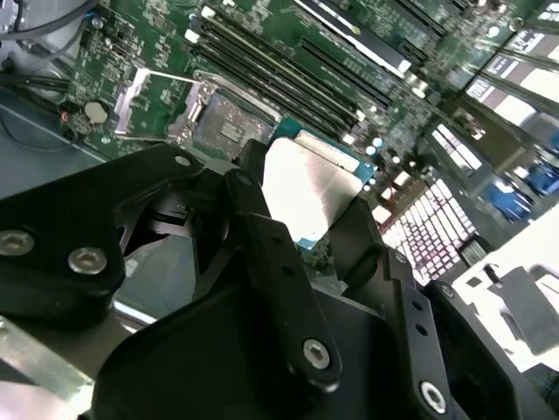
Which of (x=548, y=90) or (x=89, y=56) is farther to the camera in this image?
(x=89, y=56)

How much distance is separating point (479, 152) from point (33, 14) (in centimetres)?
36.1

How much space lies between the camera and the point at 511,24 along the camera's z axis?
0.823ft

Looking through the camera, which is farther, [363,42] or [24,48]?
[24,48]

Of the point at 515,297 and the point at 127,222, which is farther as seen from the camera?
the point at 515,297

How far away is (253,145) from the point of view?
0.468 ft

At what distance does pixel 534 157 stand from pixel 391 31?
13.8 centimetres

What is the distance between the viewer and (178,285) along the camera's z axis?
0.272 meters

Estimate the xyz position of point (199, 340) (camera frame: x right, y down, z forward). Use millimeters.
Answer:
(-15, 25, 65)

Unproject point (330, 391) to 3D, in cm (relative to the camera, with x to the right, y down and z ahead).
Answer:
(0.9, 3.2, 6.0)

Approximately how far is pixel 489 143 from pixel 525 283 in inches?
6.51

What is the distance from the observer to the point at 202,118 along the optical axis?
303 millimetres

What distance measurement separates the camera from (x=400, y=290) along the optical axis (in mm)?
98

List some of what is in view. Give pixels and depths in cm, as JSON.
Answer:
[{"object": "cpu", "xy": [310, 187], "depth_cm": 14.7}, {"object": "socket", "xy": [223, 122], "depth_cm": 30.5}]

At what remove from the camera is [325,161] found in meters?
0.141

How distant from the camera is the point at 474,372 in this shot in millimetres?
88

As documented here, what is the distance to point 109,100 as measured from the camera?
1.002 feet

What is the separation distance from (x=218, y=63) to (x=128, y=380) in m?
0.268
